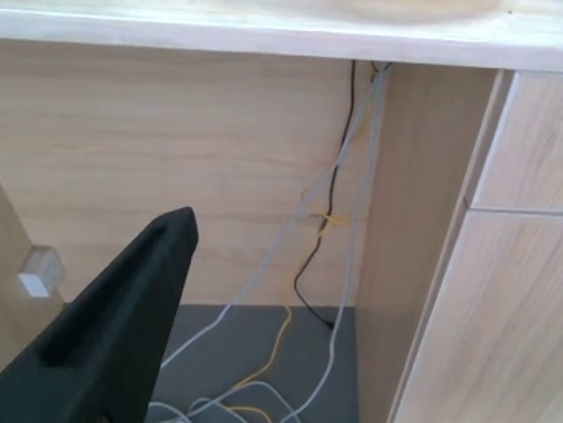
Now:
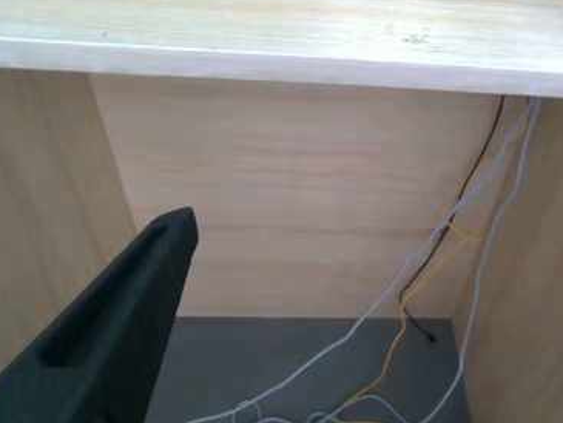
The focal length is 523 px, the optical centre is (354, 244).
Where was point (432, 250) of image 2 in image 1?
[319, 237]
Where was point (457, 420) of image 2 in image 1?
[340, 407]
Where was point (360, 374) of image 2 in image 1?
[252, 360]
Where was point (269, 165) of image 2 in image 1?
[135, 147]
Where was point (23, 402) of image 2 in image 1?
on the gripper
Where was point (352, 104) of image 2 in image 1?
[205, 84]
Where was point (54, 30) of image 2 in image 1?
out of view
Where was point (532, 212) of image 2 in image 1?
[385, 194]
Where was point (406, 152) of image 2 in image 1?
[271, 134]
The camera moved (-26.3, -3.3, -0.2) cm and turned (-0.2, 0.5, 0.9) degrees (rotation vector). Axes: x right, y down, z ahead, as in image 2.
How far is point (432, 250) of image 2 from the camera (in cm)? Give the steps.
Match in image 1: (319, 237)
Lens distortion: small
Corrected for the turn = (319, 237) rotated by (0.2, -0.5, -0.9) degrees = (314, 236)
Parallax in x = 314 - 432 = -118 px
Pixels from centre = 314 - 354 = -40 px
Depth = (focal length * move right - pixels from centre * move ahead) / parallax = (523 * (-26.3) - (-40) * (-0.2)) / (-118) = (-13754.9 - 8) / (-118) = -13762.9 / (-118) = 116.6 cm
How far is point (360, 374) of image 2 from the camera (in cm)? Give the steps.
Match in image 1: (252, 360)
Lens distortion: small
Corrected for the turn = (252, 360) rotated by (0.2, -0.5, -0.9) degrees = (249, 360)
Parallax in x = 249 - 360 = -111 px
Pixels from centre = 249 - 354 = -105 px
Depth = (focal length * move right - pixels from centre * move ahead) / parallax = (523 * (-26.3) - (-105) * (-0.2)) / (-111) = (-13754.9 - 21) / (-111) = -13775.9 / (-111) = 124.1 cm
